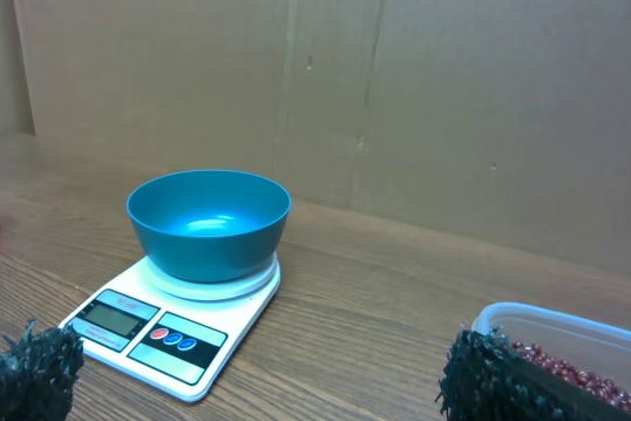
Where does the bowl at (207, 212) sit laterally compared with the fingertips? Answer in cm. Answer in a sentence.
The TCP must translate sideways to align with the bowl at (207, 212), by 7.8 centimetres to the left.
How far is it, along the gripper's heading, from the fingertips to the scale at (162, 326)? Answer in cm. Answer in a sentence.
The remaining forward travel before the fingers are even with the scale at (162, 326) is 19.1 centimetres.
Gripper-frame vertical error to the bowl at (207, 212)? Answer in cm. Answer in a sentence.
The TCP, moving up or down in the gripper's frame to center on the bowl at (207, 212), needs to go 12.8 centimetres down.
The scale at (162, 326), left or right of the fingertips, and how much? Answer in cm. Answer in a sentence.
The left-right offset of the scale at (162, 326) with respect to the end effector is 9.5 centimetres to the left.
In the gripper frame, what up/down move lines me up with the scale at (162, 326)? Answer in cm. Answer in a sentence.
The up/down move of the end effector in its own frame that lines it up with the scale at (162, 326) is 16.3 centimetres down.
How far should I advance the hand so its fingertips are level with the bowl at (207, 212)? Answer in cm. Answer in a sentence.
Along the tool axis, the bowl at (207, 212) sits beyond the tool tip by 35.4 centimetres.
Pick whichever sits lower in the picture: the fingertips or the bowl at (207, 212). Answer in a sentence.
In the picture, the fingertips appear lower than the bowl at (207, 212).
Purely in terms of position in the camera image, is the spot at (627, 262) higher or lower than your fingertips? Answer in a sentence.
In the camera image, the spot at (627, 262) appears higher than the fingertips.
